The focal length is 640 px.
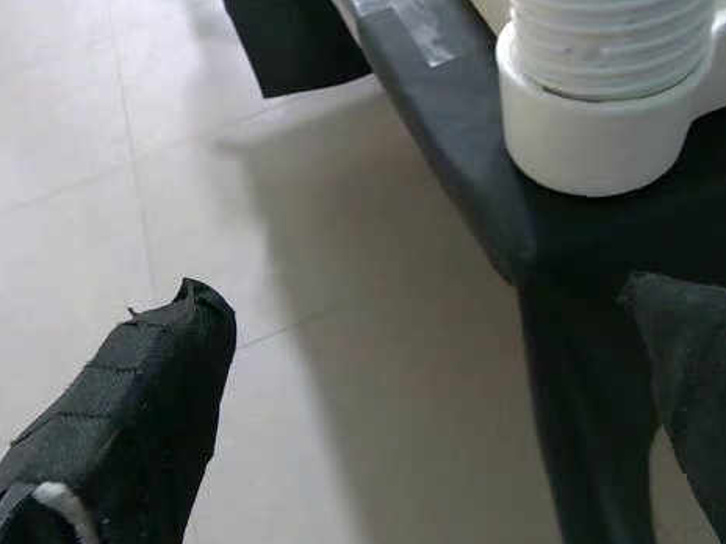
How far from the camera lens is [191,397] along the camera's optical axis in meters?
0.085

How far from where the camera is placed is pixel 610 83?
0.532 feet

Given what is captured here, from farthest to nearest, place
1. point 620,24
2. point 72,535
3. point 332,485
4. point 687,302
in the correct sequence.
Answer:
point 332,485 → point 620,24 → point 687,302 → point 72,535

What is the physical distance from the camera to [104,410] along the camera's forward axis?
0.225 ft

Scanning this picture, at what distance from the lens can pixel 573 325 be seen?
203 millimetres

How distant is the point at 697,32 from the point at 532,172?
0.064 meters

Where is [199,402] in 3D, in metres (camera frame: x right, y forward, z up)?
(-0.022, 0.088, -0.017)

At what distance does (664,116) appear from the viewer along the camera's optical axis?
0.553ft

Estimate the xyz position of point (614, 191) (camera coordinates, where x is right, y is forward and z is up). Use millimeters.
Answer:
(77, 192, 25)

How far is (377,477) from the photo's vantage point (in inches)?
34.71

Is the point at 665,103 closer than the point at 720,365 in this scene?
No

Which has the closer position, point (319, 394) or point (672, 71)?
point (672, 71)

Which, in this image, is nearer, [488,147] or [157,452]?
[157,452]

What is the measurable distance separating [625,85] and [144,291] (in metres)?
1.065

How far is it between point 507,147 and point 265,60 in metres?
0.909

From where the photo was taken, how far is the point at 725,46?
17.8cm

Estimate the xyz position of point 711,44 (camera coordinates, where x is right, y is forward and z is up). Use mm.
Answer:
(94, 166, 61)

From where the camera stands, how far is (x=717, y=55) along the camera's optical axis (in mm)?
181

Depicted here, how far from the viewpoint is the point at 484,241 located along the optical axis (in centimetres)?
21.7

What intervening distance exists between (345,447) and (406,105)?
0.724 m

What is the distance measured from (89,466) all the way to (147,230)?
1.203 meters

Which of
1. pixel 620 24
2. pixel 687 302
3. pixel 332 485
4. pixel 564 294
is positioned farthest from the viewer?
pixel 332 485
